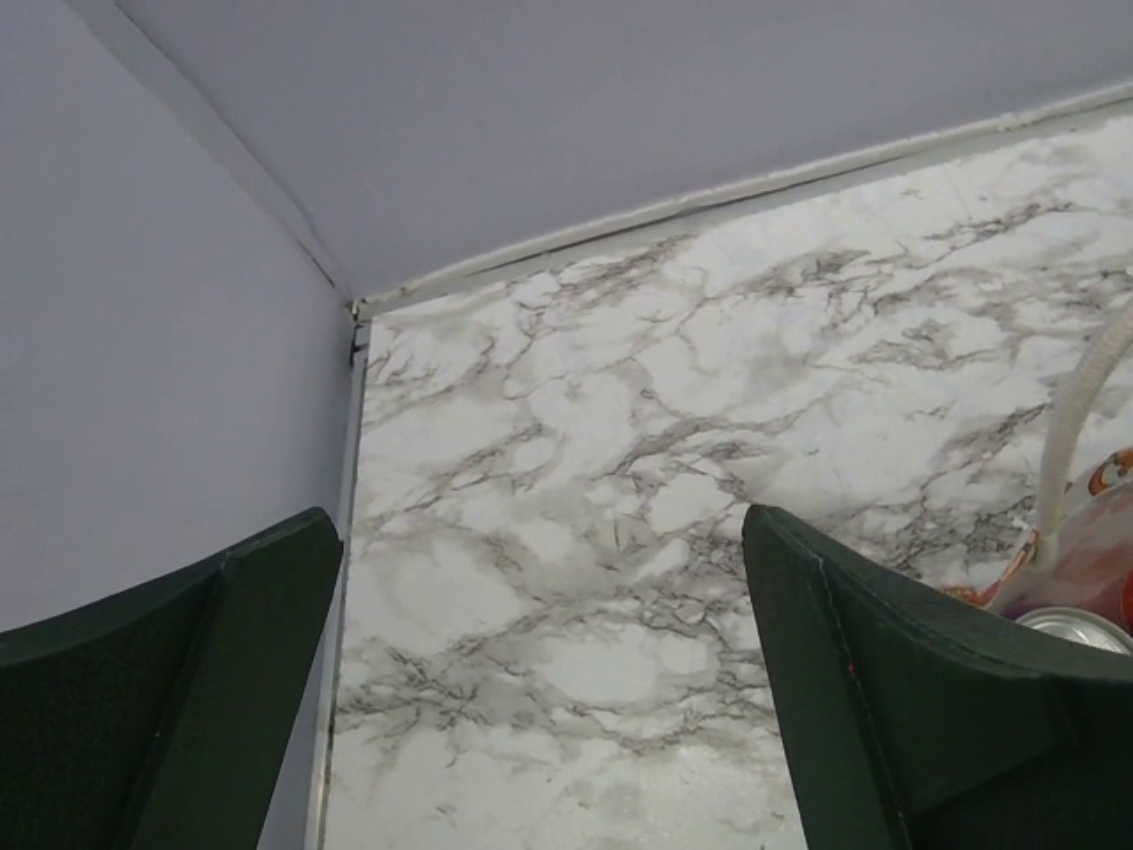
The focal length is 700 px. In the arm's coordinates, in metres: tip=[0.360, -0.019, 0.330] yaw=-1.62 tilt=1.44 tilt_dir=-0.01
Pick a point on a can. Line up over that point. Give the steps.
Can: pixel (1071, 624)
Going straight down, the gripper lands at: (712, 737)
Offset right in the image ~ 0.162 m
Offset up in the image ~ 0.018 m
Image right, in the arm's axes = (cos(yaw), sin(yaw)) = (cos(-1.62), sin(-1.62)) = (-0.049, -0.999)
Image up, in the arm's axes = (-sin(yaw), cos(yaw)) = (0.999, -0.049)
Move = offset right * image right + offset up * image up = 0.162 * (-0.049, -0.999) + 0.018 * (0.999, -0.049) = (0.010, -0.163) m
New position = tip + move = (0.360, -0.019) + (0.010, -0.163) = (0.370, -0.182) m
Length of the move = sqrt(0.010**2 + (-0.163)**2) = 0.163 m
Lined up before the move (within 0.02 m)? 0.163 >= 0.02, so no
